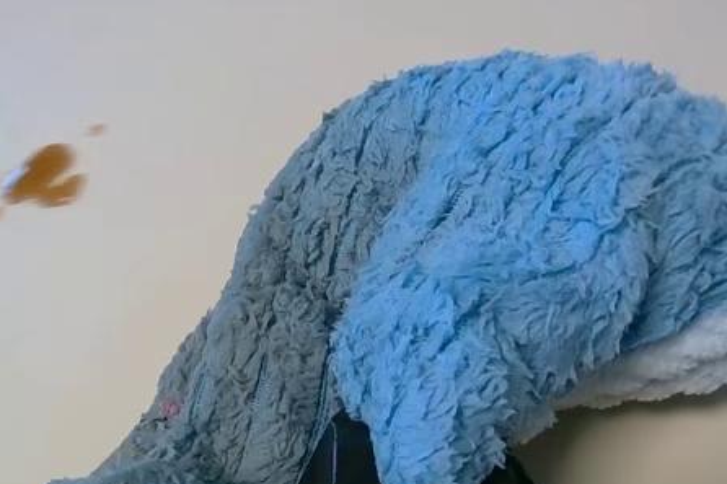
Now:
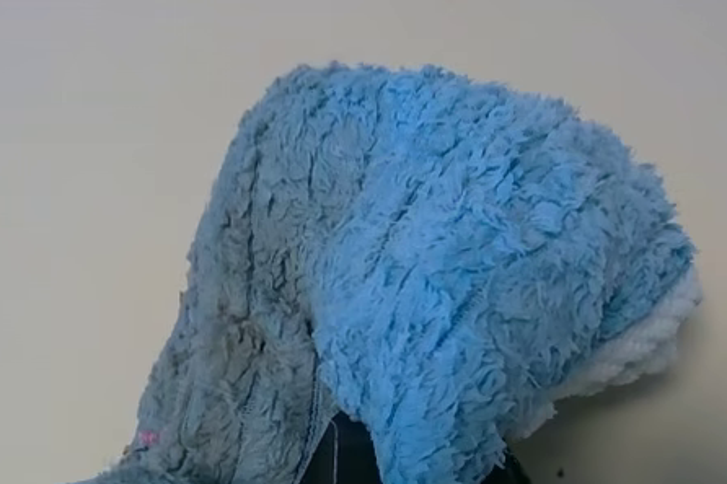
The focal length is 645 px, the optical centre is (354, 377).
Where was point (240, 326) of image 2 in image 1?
moved
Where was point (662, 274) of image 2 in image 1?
moved
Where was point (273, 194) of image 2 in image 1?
moved
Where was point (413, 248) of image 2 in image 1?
moved
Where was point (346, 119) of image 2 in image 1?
moved
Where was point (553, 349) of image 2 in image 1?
moved
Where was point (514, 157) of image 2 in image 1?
moved
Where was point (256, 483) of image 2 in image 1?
moved
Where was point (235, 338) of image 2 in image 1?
moved
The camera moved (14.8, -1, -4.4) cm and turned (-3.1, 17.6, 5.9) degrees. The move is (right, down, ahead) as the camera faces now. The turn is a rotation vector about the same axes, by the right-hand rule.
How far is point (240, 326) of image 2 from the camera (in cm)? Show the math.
In image 1: it moved, so can't triangulate
Estimated depth: about 11.2 cm
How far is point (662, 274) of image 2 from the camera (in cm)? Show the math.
In image 1: it moved, so can't triangulate
Estimated depth: about 10.7 cm
